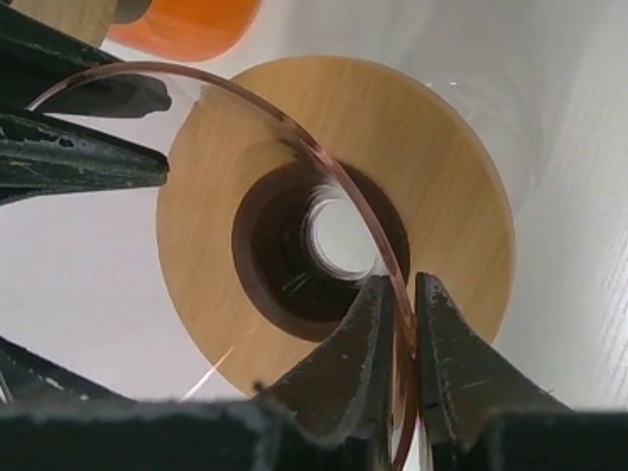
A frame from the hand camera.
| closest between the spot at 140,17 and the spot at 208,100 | the spot at 208,100 |
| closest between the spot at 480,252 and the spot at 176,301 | the spot at 480,252 |
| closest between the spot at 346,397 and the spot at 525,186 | the spot at 346,397 |
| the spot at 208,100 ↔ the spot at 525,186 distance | 192 millimeters |
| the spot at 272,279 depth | 224 millimeters |
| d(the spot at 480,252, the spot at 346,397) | 113 millimeters |
